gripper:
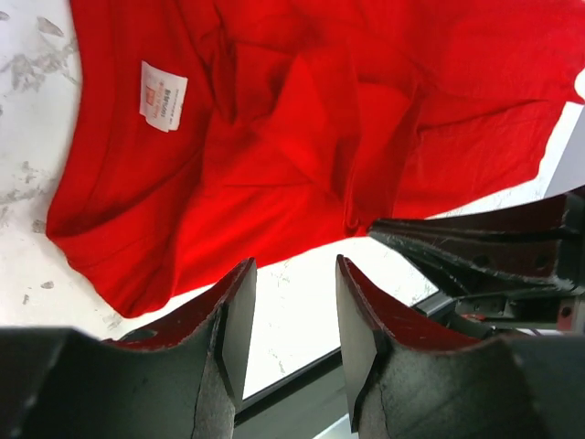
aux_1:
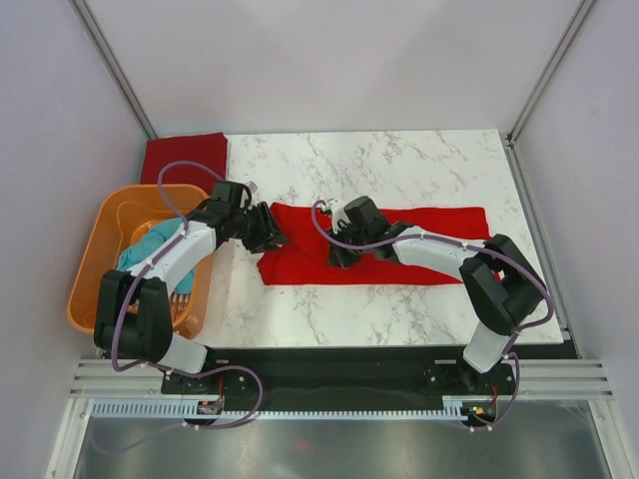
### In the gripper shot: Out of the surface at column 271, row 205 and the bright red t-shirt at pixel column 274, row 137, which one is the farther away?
The surface at column 271, row 205 is deeper.

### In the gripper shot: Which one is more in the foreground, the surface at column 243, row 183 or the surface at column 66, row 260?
The surface at column 66, row 260, I think.

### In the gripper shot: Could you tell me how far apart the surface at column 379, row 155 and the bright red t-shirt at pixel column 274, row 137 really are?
That's roughly 110 mm.

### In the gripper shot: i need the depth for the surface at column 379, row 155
Close to 287 mm.

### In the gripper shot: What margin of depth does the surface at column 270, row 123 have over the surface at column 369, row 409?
125 mm farther.

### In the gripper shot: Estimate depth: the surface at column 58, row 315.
Roughly 197 mm.

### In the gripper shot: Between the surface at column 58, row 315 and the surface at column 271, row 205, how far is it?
Around 139 mm, point to point.

